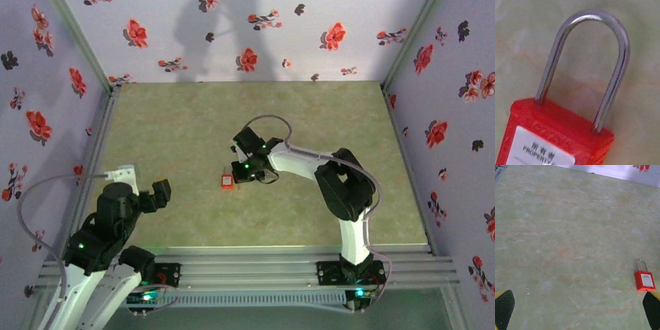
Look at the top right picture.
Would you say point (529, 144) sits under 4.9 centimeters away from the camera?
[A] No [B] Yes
[A]

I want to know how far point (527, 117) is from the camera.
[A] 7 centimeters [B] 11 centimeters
[B]

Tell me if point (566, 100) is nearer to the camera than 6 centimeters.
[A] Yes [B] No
[B]

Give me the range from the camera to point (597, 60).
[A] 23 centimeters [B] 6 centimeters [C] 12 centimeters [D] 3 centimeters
[C]

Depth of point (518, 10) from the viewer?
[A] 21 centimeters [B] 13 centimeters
[B]

